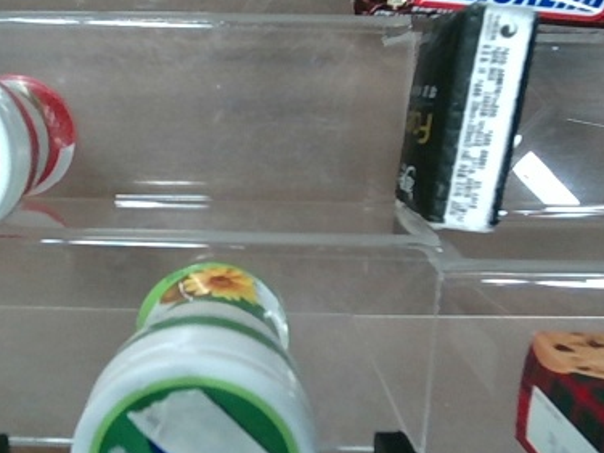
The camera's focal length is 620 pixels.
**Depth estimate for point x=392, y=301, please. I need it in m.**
about 0.233 metres

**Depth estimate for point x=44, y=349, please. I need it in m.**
about 0.232 metres

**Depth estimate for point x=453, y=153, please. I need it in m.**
about 0.218 metres

